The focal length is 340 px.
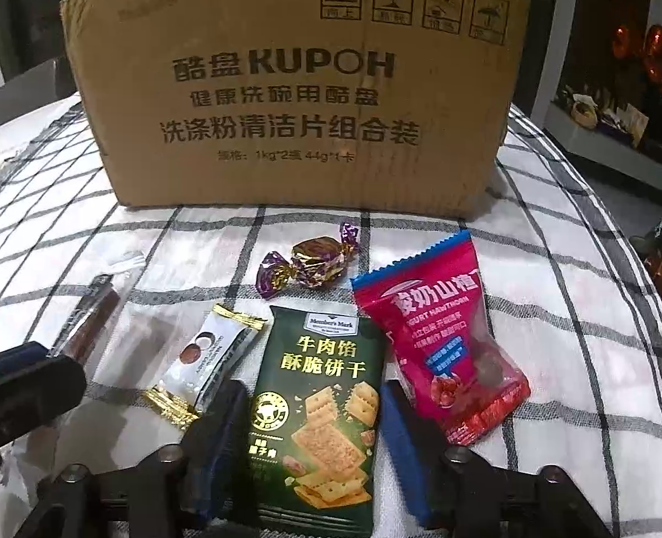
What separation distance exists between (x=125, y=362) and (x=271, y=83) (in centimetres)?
14.3

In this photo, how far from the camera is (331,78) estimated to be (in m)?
0.139

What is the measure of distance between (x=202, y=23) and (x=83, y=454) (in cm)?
19.2

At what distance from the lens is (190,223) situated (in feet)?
0.634

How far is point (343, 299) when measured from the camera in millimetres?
157

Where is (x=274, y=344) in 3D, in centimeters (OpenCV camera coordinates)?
(-2.1, 2.9, 12.7)

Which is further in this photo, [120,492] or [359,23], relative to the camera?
[359,23]

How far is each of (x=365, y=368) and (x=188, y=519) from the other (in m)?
0.080

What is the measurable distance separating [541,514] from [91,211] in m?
0.292

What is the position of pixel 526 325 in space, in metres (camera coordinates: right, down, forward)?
(0.097, 0.026, 0.149)

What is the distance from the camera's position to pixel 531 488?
2.50 inches

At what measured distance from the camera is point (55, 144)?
0.324 m

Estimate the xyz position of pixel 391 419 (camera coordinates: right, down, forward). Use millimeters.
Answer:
(20, 48, 101)

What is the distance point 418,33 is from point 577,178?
23.8cm

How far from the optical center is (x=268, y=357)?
123 mm

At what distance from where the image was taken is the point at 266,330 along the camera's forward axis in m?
0.144

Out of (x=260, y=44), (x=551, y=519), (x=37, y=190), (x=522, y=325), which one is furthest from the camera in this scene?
(x=37, y=190)

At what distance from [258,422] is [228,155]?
0.444ft

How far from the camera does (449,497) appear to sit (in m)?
0.063

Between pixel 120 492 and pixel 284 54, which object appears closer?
pixel 120 492

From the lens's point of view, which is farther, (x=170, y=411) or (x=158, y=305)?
(x=158, y=305)

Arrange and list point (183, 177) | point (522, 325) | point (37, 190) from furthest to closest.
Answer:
point (37, 190) → point (183, 177) → point (522, 325)

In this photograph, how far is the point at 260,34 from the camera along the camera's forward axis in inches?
4.84
